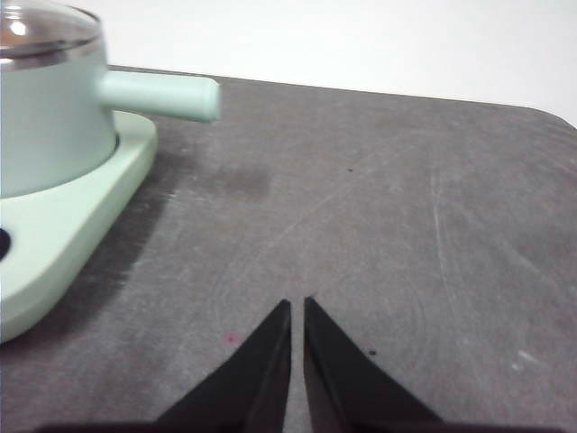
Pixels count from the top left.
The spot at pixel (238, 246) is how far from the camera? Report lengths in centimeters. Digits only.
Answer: 33.0
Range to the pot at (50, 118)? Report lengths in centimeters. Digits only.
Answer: 25.7
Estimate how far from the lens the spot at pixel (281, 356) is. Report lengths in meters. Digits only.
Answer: 0.093
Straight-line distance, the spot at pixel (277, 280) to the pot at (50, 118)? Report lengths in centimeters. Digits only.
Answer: 18.4
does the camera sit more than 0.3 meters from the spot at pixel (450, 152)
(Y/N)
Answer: Y
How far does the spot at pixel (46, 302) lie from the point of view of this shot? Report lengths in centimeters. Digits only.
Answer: 22.4
